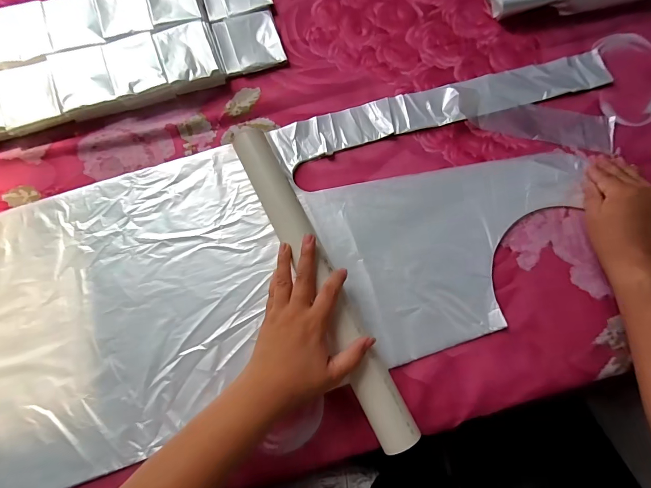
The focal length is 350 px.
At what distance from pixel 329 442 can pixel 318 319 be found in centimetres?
13.4

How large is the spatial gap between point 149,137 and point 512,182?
439 mm

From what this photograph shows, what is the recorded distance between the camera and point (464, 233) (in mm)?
399

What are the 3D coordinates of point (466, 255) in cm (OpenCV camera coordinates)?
(16.0, 1.3, 39.3)

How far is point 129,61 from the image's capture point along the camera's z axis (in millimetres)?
424

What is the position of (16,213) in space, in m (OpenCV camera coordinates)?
(-0.354, -0.035, 0.405)

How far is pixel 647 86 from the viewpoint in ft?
1.44

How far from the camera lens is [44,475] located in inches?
13.32

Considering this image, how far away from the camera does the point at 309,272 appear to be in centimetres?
34.5

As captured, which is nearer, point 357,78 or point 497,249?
point 497,249

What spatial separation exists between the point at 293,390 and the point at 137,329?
0.631ft

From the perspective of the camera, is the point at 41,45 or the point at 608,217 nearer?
the point at 608,217

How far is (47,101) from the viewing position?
41.0 cm

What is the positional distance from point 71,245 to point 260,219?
0.699ft

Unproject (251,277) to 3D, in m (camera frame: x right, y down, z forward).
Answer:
(-0.083, 0.038, 0.392)

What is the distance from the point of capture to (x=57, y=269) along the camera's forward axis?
0.39 metres

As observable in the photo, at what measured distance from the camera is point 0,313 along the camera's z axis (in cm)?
37.9

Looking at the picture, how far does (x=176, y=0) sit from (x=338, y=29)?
0.21 meters

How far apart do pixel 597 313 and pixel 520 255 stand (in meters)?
0.10

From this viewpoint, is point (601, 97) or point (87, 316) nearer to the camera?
point (87, 316)

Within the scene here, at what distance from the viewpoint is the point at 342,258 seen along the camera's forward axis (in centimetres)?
39.4
